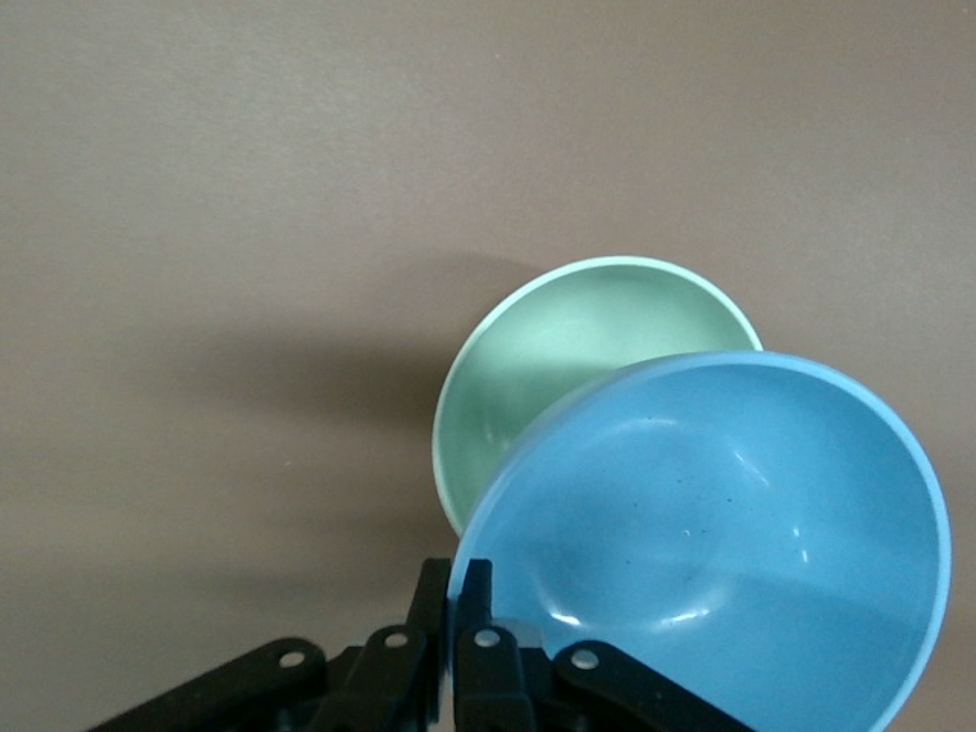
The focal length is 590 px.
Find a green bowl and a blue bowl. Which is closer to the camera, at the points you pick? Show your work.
Green bowl: pixel (563, 357), depth ≈ 24.9 cm
Blue bowl: pixel (708, 551), depth ≈ 18.1 cm
Compare the depths: 18.1 < 24.9
Answer: blue bowl
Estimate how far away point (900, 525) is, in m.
0.149
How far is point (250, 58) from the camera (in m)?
0.220
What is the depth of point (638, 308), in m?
0.243
